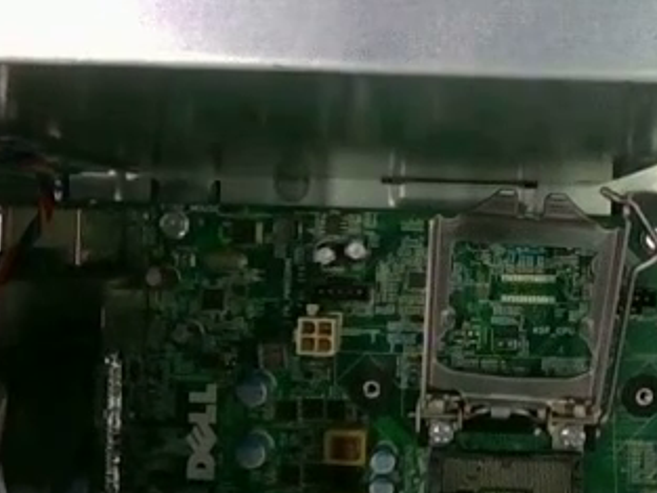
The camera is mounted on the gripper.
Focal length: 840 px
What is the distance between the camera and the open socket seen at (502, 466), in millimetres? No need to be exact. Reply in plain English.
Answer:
223 mm, roughly.
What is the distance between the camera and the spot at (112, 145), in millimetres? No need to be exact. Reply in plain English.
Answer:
Around 179 mm.
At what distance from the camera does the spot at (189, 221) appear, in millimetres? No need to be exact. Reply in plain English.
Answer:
I'd say 236 mm.
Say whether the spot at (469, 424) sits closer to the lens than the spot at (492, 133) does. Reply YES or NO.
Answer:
NO
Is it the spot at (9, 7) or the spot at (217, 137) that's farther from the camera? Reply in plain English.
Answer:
That would be the spot at (217, 137).
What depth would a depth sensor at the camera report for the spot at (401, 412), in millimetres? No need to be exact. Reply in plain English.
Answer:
About 229 mm from the camera.
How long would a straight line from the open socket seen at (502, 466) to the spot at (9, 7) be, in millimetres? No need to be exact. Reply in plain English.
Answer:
About 175 mm, straight-line.
